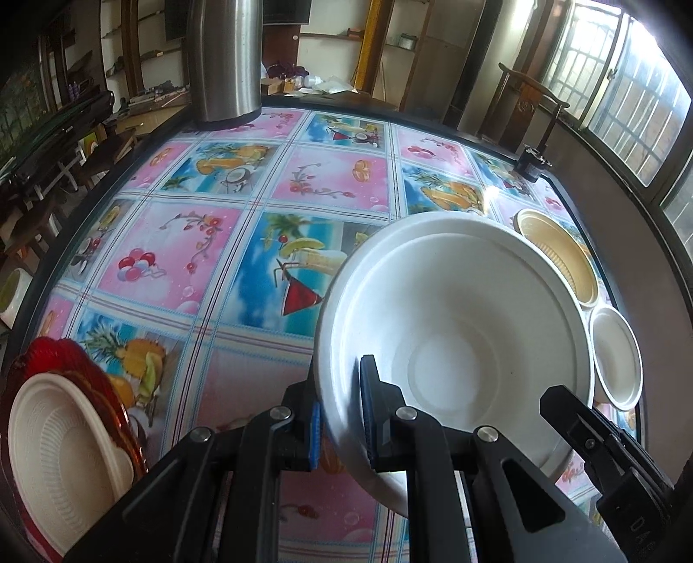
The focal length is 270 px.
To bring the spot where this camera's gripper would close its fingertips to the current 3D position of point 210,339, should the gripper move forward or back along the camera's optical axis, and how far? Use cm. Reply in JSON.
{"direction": "forward", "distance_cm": 4.6}

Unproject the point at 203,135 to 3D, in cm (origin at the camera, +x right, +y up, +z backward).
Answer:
(-22.5, 25.3, -33.1)

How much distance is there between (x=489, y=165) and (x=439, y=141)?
10.3cm

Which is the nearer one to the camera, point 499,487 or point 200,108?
point 499,487

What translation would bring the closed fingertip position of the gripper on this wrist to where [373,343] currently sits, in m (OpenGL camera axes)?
(0.015, 0.009, -0.005)

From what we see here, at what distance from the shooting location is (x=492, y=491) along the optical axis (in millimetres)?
44

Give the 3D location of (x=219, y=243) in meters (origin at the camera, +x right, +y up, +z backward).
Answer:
(-0.114, 0.046, -0.223)

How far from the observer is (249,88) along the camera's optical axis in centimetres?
32.1

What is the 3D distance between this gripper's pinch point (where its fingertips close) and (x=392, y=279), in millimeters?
48

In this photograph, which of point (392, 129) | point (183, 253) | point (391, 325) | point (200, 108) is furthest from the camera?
point (392, 129)

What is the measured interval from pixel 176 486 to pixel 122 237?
27.4 centimetres

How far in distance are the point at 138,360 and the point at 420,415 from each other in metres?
0.199

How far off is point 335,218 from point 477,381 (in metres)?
0.193

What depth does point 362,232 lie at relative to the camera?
0.818 feet

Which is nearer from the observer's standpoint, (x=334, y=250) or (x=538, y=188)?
(x=334, y=250)

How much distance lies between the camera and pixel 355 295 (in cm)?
10.9

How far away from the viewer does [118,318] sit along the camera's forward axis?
168 mm

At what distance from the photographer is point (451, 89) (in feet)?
4.780

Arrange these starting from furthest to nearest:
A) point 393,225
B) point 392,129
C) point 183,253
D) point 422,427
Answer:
point 392,129, point 183,253, point 393,225, point 422,427

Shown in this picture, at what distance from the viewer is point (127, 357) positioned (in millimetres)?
154

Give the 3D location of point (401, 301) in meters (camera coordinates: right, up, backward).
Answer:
(0.032, -0.004, -0.144)

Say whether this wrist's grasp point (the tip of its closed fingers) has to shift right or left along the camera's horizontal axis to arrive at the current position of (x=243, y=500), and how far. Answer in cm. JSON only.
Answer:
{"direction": "left", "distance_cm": 2.3}

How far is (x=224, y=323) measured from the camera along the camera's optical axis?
18.5 cm

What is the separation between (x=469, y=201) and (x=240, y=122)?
1.238ft

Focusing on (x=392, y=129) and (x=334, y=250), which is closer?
(x=334, y=250)

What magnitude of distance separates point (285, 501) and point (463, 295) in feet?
0.562

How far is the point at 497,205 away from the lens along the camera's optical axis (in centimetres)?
32.8
